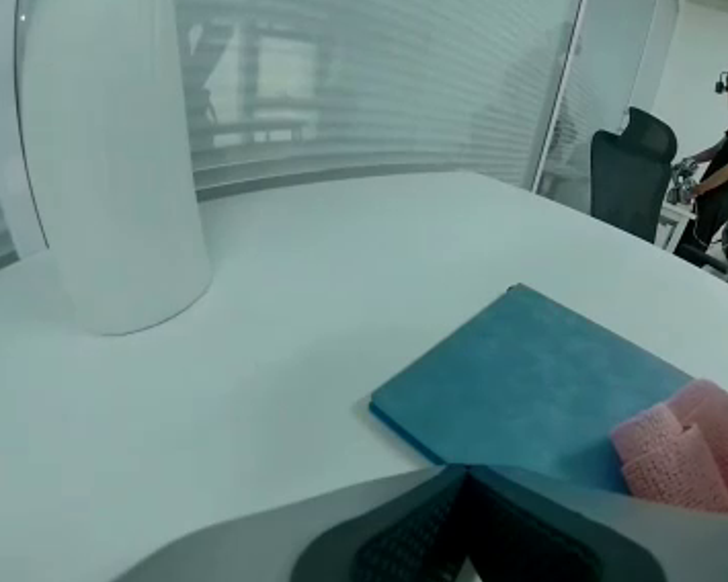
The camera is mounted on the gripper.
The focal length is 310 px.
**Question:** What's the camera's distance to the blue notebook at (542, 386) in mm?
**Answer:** 138

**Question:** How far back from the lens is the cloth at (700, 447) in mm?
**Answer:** 62

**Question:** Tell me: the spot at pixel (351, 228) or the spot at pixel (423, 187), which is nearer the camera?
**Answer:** spot at pixel (351, 228)

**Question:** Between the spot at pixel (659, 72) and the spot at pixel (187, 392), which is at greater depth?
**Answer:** spot at pixel (659, 72)

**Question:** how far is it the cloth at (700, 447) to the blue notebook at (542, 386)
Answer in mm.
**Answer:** 82

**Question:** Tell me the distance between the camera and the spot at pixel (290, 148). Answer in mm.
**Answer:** 415

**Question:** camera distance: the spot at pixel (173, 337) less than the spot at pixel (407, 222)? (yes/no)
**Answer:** yes

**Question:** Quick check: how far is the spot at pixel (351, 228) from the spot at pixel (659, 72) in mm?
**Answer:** 2952

